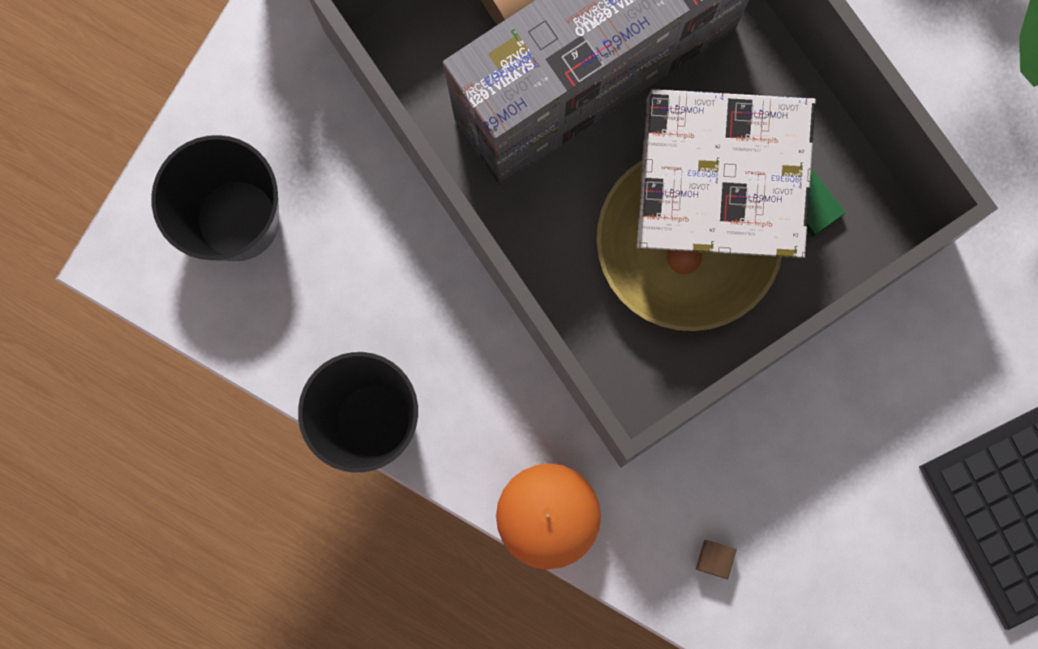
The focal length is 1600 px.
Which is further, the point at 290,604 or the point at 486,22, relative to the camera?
the point at 290,604

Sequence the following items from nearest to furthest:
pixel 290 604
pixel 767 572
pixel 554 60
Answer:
pixel 554 60, pixel 767 572, pixel 290 604

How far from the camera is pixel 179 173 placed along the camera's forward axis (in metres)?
1.15

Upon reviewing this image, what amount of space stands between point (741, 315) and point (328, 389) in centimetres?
29.9

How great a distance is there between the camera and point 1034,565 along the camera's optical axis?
1137mm

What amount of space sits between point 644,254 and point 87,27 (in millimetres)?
978

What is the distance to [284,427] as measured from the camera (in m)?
1.82

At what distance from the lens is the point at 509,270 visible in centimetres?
107.1

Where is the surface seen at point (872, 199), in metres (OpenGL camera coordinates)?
(0.263, 0.093, -1.189)

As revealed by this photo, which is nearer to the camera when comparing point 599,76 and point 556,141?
point 599,76

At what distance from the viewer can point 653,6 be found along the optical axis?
1044mm

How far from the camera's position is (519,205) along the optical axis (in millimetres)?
1196

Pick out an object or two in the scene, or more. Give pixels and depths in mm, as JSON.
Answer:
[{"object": "box", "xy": [726, 173], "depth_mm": 1075}]

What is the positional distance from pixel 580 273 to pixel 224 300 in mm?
267

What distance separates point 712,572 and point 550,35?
39.4cm

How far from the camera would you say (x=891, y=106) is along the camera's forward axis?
1.10 metres

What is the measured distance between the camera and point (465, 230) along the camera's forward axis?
3.691 feet

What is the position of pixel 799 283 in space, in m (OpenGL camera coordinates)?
(0.208, 0.030, -1.182)
